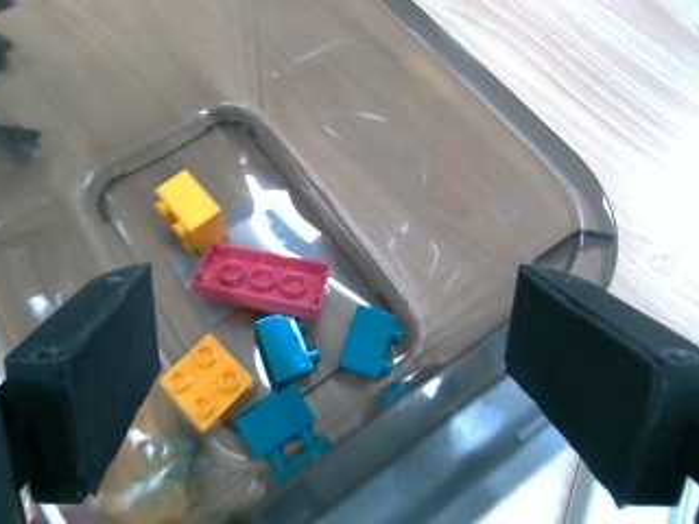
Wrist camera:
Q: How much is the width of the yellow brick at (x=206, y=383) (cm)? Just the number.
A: 3.1
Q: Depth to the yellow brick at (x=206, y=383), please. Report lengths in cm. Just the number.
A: 21.2
